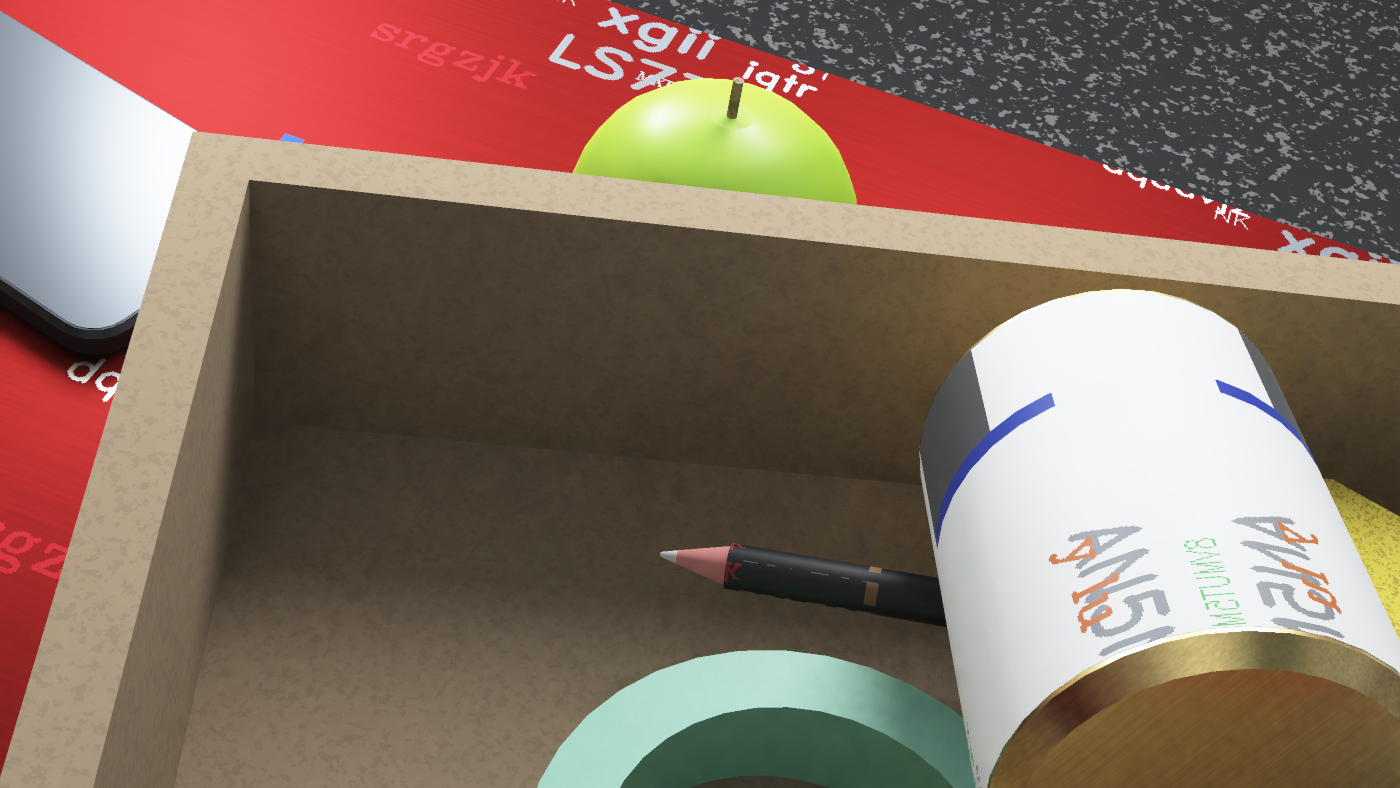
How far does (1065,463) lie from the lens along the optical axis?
0.337m

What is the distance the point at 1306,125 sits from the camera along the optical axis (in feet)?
6.194

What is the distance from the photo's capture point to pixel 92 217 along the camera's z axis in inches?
19.01

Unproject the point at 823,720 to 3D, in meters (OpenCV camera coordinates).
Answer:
(0.025, 0.065, 0.386)

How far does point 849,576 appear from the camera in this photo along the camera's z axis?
398mm

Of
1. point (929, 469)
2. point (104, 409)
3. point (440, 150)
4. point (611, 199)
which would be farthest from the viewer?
point (440, 150)

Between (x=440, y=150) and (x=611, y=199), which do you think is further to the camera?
(x=440, y=150)

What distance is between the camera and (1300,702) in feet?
0.965

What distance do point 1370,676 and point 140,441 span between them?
21.1 cm

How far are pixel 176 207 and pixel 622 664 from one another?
13.3 centimetres

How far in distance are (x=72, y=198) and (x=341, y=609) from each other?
144 millimetres

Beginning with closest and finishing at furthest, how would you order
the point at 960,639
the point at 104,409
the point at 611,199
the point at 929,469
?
the point at 960,639, the point at 929,469, the point at 611,199, the point at 104,409

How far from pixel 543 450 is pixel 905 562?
0.089m

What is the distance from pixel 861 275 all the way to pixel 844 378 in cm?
3.1

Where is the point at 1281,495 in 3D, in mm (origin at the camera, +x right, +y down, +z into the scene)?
(98, 17, 326)

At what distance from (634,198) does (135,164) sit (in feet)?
0.519

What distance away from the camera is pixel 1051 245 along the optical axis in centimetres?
42.2

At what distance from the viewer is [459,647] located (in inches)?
16.24

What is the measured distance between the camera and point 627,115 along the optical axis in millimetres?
460

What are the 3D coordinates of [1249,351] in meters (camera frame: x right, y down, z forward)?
(0.106, -0.008, 0.374)

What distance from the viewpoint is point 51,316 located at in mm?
458

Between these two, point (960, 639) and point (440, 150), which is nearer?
point (960, 639)

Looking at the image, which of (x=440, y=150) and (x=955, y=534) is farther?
(x=440, y=150)
